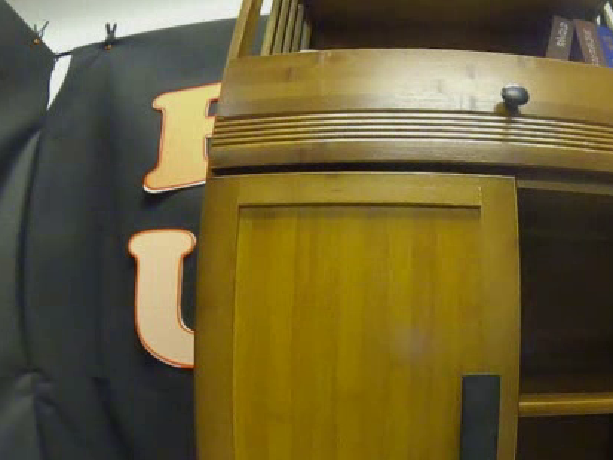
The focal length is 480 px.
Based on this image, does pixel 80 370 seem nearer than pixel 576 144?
No

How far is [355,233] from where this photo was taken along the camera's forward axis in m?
0.409

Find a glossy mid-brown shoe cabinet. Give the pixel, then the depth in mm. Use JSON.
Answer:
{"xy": [460, 140], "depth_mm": 419}

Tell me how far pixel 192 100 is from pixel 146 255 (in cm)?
43.6

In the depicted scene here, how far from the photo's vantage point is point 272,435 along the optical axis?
372mm

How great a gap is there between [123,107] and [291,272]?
0.958 m

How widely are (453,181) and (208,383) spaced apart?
29.6cm

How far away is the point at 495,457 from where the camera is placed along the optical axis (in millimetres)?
307

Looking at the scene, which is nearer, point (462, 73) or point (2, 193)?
point (462, 73)

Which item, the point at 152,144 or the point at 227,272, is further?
the point at 152,144

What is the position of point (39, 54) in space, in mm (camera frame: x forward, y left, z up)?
(1086, 740, 591)

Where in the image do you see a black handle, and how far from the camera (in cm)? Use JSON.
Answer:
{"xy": [478, 451], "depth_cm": 31.1}

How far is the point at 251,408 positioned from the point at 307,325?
0.097 metres

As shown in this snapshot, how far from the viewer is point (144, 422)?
36.59 inches

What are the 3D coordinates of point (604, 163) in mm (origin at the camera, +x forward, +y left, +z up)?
(391, -279, 87)

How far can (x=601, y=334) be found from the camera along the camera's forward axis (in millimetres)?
659

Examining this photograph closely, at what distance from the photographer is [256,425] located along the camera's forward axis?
37.6cm

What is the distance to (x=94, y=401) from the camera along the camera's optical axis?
95.7 cm

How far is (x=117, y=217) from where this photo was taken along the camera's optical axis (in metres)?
1.053
